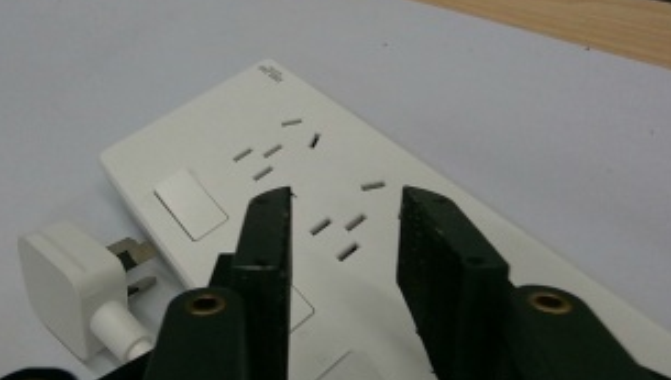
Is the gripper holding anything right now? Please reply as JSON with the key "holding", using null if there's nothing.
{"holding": null}
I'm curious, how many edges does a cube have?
12 edges
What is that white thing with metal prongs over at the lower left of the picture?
It's a white electrical plug with a cord attached.
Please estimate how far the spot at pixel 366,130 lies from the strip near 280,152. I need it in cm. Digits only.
3.2
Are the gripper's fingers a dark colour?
Yes, the gripper's fingers are black or very dark.
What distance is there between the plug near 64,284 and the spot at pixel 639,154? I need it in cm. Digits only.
21.0
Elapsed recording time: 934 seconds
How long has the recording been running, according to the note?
The recording has been running for 934 seconds.
